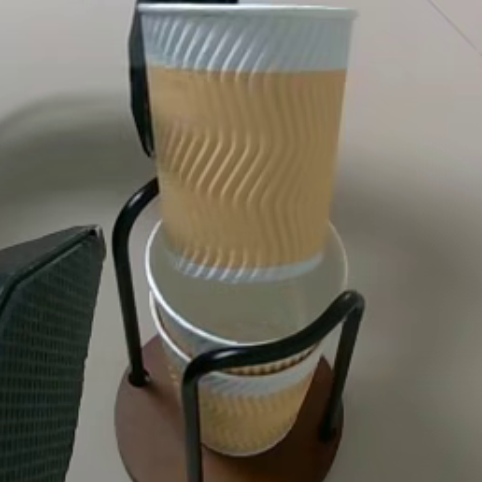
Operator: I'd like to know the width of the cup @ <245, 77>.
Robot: Just about 5.5 centimetres.
